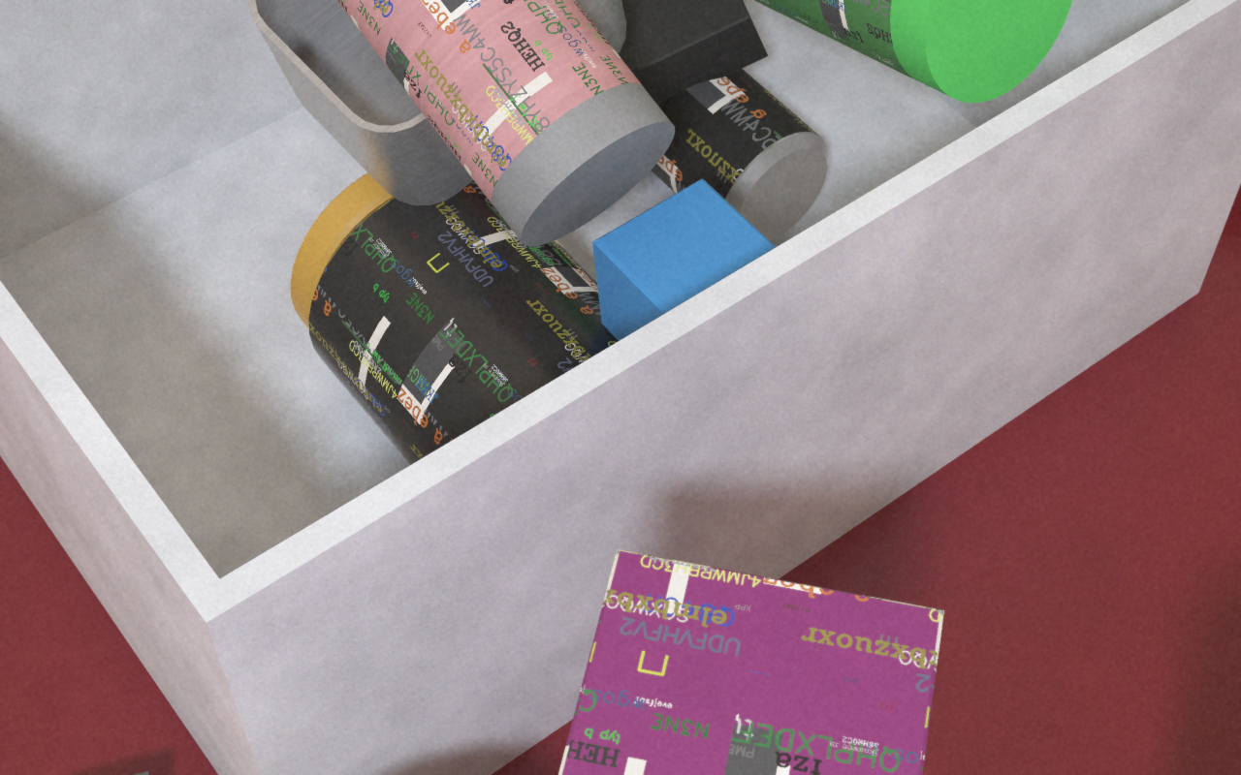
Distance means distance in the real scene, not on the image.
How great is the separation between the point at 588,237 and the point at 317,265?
134mm

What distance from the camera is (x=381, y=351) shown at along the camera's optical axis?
0.607 meters

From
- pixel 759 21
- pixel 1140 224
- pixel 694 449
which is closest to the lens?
pixel 694 449

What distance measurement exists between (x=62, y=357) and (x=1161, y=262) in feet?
1.325

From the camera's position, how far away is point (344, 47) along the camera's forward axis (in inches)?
25.15

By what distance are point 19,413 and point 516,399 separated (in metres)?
0.146

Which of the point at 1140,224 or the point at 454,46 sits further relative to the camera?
the point at 1140,224

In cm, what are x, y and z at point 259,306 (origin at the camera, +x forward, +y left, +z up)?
(70.7, 13.7, 3.1)

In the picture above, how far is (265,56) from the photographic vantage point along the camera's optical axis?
73.9cm

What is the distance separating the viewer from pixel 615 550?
1.785 ft

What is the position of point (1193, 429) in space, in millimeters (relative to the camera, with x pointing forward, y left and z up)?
(676, -208, -15)

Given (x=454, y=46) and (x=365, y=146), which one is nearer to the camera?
(x=454, y=46)

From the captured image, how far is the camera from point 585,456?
49.5 centimetres

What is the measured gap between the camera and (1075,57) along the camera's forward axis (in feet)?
2.272

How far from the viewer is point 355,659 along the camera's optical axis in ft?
1.606

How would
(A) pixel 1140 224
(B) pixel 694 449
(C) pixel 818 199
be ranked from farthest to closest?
(C) pixel 818 199, (A) pixel 1140 224, (B) pixel 694 449

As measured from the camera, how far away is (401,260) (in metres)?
0.609

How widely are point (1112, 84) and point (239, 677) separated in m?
0.301

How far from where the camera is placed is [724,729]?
0.377m

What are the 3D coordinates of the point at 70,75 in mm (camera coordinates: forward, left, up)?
(684, 202, 115)

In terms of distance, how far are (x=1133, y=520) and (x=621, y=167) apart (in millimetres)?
232

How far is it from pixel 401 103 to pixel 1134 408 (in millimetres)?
287
